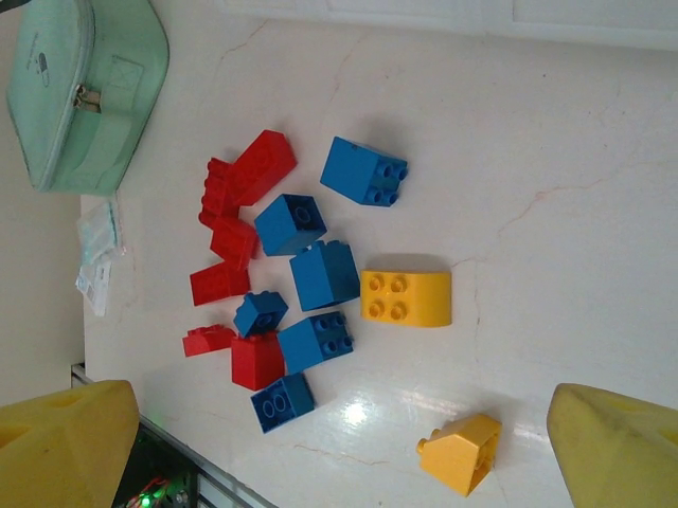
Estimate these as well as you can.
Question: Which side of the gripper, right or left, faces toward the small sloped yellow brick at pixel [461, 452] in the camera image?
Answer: right

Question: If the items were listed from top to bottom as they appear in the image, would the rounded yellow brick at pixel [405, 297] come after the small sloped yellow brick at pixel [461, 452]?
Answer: no

